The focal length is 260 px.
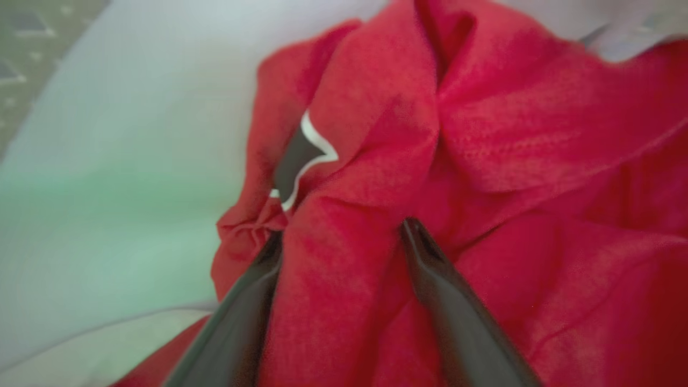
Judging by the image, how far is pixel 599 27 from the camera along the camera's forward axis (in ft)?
0.453
